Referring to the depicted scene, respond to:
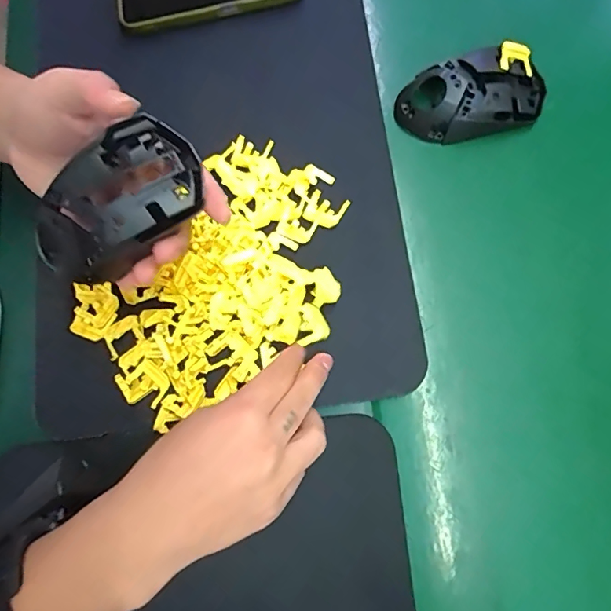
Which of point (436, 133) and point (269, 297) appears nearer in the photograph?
point (269, 297)

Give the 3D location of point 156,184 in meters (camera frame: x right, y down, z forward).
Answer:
(-0.082, -0.067, 0.258)

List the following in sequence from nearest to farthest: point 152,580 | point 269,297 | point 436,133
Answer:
point 152,580 < point 269,297 < point 436,133

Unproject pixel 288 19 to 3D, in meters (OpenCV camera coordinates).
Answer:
(-0.015, -0.257, 0.419)

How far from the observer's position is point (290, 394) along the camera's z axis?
288mm

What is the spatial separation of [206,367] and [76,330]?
109 millimetres

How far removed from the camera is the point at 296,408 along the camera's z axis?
0.283m

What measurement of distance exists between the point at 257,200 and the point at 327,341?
0.405 feet

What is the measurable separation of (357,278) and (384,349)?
2.20 inches

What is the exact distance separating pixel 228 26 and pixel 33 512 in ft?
1.346

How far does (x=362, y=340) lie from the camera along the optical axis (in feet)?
1.121

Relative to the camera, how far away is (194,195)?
262 mm

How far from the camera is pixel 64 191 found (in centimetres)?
26.2

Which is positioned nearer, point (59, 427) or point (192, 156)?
point (192, 156)

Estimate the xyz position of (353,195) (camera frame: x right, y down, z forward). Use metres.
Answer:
(0.037, -0.086, 0.368)

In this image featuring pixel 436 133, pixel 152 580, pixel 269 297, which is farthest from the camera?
pixel 436 133

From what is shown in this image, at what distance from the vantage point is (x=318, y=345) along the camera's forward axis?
33.9 centimetres

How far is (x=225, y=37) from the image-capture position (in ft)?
1.383

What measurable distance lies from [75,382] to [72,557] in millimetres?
144

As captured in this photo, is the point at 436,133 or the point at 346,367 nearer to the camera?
the point at 346,367

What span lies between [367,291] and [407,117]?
15.2cm

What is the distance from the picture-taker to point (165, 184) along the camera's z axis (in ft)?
0.850

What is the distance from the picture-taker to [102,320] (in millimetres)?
361
